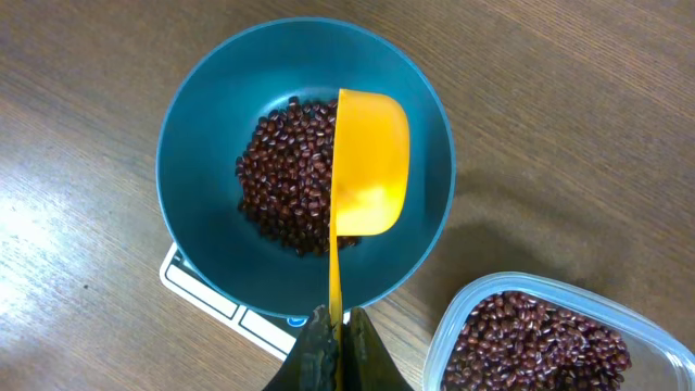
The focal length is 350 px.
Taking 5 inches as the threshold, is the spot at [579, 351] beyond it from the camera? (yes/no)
Yes
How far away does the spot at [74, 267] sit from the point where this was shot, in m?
The camera is 0.311 metres from the spot at [74, 267].
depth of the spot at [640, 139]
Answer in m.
It's roughly 0.284 metres from the lens.
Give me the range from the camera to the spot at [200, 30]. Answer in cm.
Roughly 30.7 centimetres from the viewpoint.
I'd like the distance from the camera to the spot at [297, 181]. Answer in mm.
Estimated at 255 millimetres.
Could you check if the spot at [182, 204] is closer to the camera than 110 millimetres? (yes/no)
No
